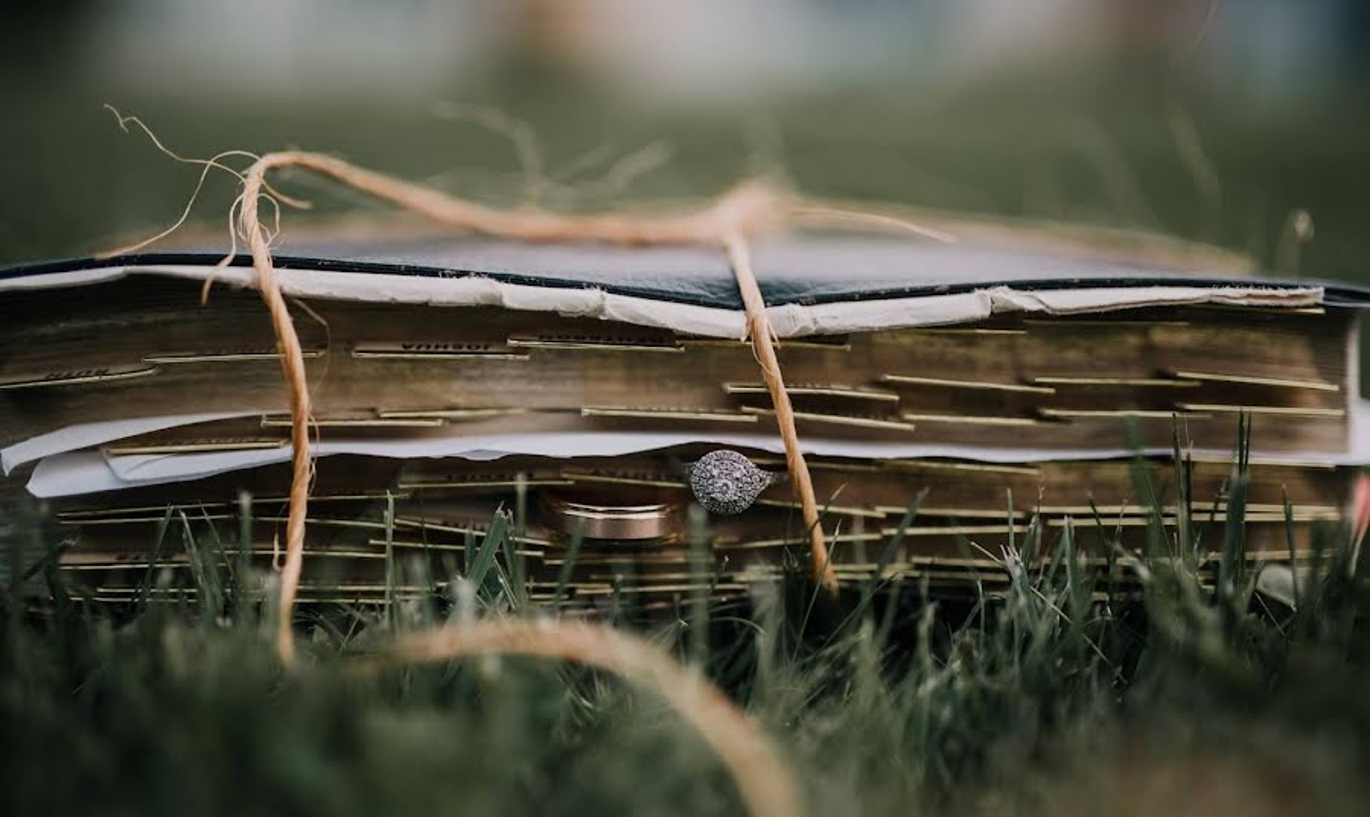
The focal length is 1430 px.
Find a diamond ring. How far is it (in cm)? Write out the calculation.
Position in the image: (728, 481)
Endpoints: (690, 480), (780, 481)
Span in the image = √((780 - 690)² + (481 - 480)²) = 90 px
Physical span ≈ 1.5 cm
Distance = focal length × physical span / span in the image = 1430 × 1.5 / 90 = 23.8 cm
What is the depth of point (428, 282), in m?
0.23
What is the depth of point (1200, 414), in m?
0.26
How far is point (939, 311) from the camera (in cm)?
23.9
